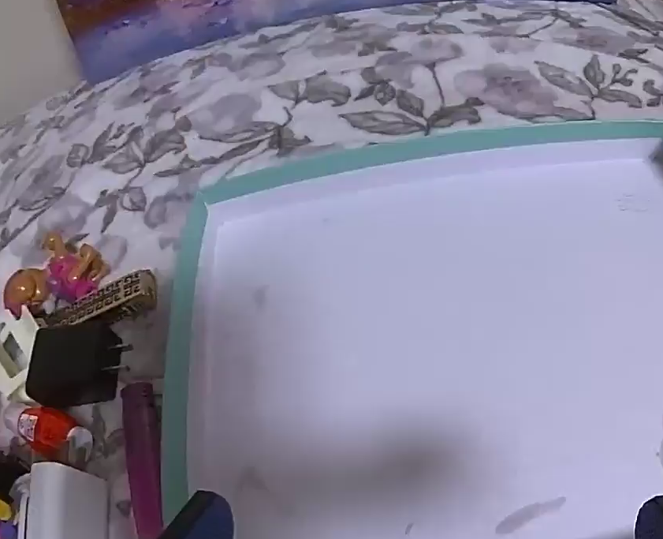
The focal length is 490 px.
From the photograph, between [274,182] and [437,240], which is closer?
[437,240]

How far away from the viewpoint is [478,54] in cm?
35.3

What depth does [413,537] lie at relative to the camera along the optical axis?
16.9cm

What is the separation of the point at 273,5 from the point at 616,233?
399 mm

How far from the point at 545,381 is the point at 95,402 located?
0.782 ft

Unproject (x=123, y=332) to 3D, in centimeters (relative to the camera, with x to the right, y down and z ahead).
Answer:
(-12.6, 3.2, 27.1)

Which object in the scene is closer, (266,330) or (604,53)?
(266,330)

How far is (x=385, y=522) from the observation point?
175 millimetres

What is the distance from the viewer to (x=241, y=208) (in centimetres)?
28.6

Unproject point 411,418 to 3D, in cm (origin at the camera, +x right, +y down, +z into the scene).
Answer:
(3.3, 6.3, 19.8)

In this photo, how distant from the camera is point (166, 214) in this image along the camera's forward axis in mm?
320

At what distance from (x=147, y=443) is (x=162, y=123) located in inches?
10.96

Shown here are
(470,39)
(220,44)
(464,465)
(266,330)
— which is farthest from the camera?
(220,44)

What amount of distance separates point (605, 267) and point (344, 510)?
173 mm

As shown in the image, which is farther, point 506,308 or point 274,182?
point 274,182

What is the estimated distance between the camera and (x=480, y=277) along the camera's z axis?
9.08 inches

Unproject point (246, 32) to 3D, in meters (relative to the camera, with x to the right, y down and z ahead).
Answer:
(-0.099, -0.252, 0.470)

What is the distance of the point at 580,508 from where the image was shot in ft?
0.516

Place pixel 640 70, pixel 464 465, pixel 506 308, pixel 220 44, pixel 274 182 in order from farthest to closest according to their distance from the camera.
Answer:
pixel 220 44, pixel 640 70, pixel 274 182, pixel 506 308, pixel 464 465

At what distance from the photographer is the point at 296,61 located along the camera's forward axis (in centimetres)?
39.9

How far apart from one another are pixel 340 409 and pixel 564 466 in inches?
3.96

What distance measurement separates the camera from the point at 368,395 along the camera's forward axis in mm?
209

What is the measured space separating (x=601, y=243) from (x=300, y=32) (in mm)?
350
